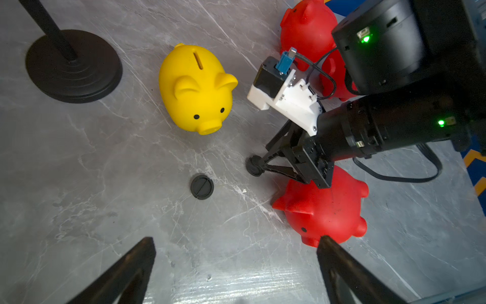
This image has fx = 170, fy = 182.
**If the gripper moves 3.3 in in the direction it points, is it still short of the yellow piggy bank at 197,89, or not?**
Yes

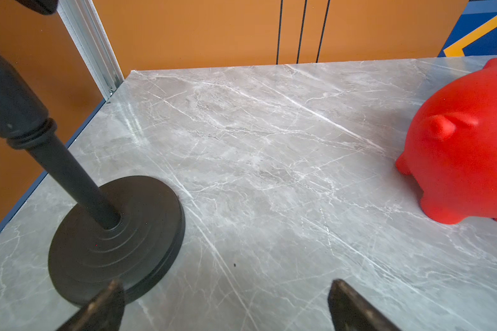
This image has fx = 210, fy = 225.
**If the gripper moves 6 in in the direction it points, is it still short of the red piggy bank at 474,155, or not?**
No

